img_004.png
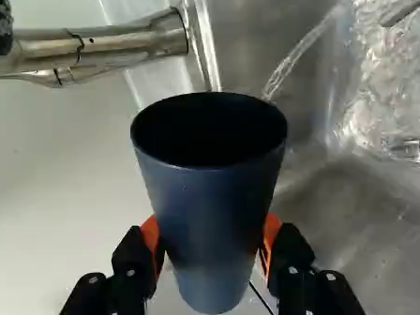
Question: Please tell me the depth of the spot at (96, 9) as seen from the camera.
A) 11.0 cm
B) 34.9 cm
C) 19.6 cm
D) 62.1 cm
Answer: B) 34.9 cm

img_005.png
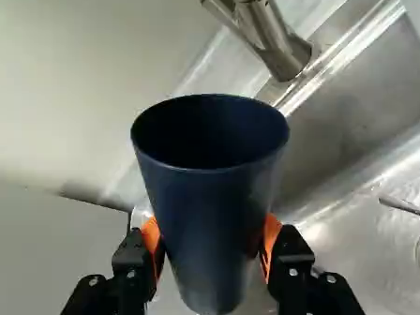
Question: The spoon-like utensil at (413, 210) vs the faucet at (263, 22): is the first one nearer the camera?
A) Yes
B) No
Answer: B) No

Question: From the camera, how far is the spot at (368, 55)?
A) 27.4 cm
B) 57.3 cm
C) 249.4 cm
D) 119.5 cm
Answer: A) 27.4 cm

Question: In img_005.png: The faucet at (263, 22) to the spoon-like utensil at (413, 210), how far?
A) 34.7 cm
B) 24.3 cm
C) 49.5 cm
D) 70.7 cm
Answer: A) 34.7 cm

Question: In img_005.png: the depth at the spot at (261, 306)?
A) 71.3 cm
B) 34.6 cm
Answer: B) 34.6 cm

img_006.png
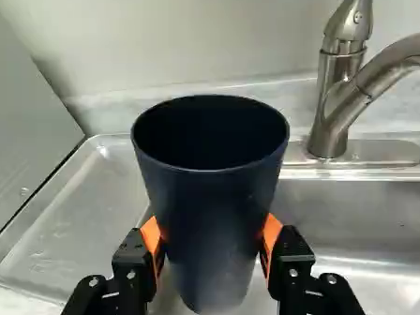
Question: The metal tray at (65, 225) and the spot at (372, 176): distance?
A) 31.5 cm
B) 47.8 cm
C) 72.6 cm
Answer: B) 47.8 cm

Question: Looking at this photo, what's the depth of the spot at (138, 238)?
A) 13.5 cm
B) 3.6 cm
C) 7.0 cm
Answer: A) 13.5 cm

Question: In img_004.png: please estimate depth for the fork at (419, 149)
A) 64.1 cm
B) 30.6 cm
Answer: B) 30.6 cm

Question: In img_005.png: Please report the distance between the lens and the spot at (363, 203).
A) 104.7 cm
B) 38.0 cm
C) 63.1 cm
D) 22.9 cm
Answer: B) 38.0 cm

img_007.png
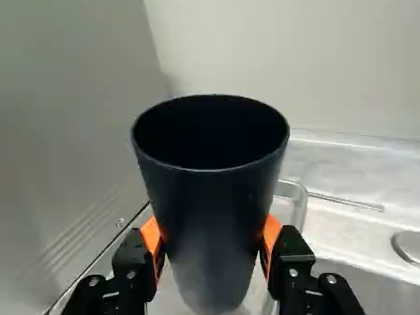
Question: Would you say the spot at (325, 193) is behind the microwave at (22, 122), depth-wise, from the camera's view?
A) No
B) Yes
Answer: B) Yes

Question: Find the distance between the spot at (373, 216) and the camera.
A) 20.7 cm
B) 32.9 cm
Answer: B) 32.9 cm

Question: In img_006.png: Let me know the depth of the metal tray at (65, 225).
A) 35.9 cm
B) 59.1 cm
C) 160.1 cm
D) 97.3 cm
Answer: A) 35.9 cm

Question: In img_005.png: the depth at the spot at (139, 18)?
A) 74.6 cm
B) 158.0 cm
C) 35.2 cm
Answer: C) 35.2 cm

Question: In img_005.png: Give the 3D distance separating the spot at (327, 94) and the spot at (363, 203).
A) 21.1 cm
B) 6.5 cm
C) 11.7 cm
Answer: A) 21.1 cm

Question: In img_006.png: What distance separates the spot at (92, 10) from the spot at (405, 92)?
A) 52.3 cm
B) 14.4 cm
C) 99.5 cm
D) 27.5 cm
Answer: A) 52.3 cm

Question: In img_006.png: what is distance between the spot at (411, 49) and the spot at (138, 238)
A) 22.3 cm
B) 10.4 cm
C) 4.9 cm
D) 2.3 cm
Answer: A) 22.3 cm

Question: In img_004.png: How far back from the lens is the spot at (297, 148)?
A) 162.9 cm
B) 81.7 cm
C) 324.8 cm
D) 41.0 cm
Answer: D) 41.0 cm

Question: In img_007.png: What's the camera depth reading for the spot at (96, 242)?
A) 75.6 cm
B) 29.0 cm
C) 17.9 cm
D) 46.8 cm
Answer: B) 29.0 cm

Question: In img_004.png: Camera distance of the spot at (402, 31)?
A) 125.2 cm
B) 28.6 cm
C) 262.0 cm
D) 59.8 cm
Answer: B) 28.6 cm

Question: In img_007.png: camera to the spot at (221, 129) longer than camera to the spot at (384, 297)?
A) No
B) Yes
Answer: A) No

